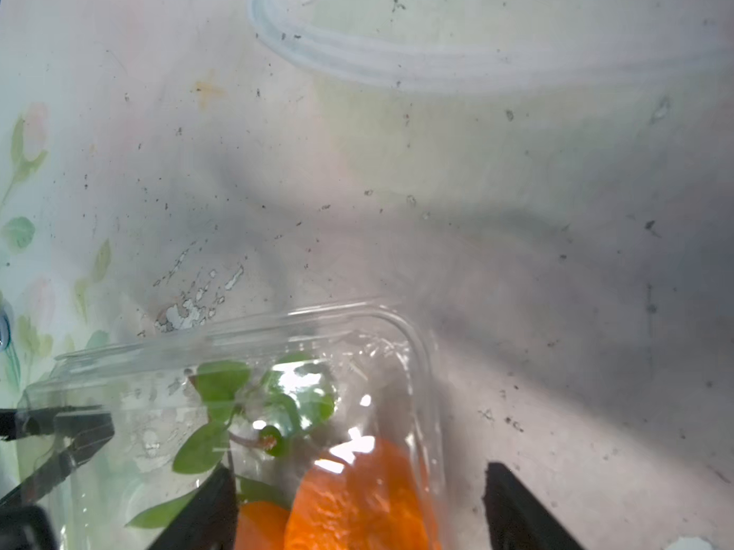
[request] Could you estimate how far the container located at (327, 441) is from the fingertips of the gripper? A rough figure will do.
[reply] 0.07 meters
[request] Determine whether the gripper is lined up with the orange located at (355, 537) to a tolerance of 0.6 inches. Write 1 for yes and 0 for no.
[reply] 0
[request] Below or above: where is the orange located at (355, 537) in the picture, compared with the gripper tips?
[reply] below
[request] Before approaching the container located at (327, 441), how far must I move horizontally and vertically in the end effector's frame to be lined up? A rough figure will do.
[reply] 0.01 meters left, then 0.04 meters down
